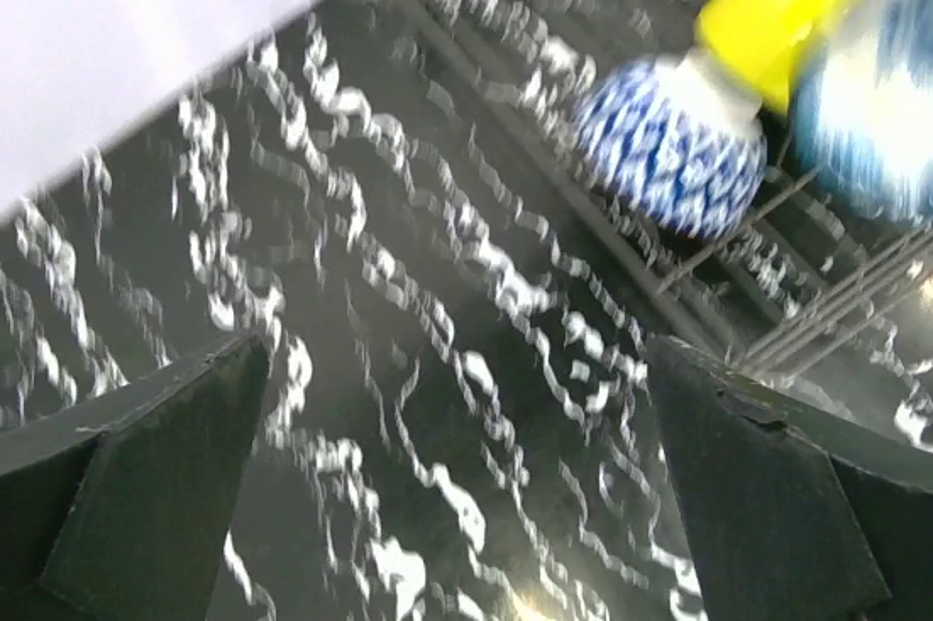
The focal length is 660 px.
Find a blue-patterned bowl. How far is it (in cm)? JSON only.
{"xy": [668, 148], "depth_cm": 33.4}
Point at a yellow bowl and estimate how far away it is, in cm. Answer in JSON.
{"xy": [778, 4], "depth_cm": 33.9}
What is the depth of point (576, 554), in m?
0.384
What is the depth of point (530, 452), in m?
0.406
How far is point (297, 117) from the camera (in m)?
0.515
